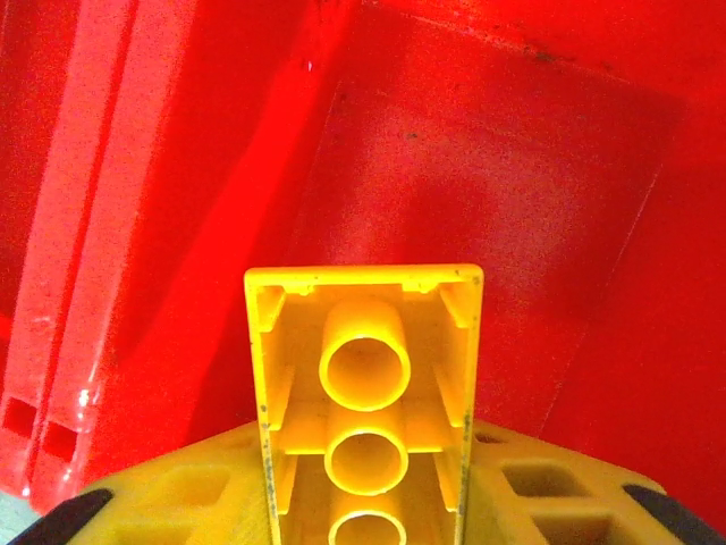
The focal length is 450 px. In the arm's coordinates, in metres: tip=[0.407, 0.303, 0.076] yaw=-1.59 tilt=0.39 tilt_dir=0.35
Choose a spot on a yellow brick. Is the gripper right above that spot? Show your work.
Yellow brick: pixel (363, 375)
Spot straight below the gripper: (364, 442)
Error right in the image ≈ 0.003 m
Error up in the image ≈ 0.020 m
Image right, in the arm's axes = (cos(yaw), sin(yaw)) = (cos(-1.59), sin(-1.59)) = (-0.019, -1.000)
Image up, in the arm's axes = (-sin(yaw), cos(yaw)) = (1.000, -0.019)
Move = error right · image right + error up · image up = 0.003 · (-0.019, -1.000) + 0.020 · (1.000, -0.019) = (0.020, -0.003) m
New position = tip + move = (0.407, 0.303) + (0.020, -0.003) = (0.427, 0.300) m
Distance to move = √(0.020² + (-0.003)²) = 0.02022 m
Lined up (within 0.02 m)? 0.02022 ≥ 0.02, so no
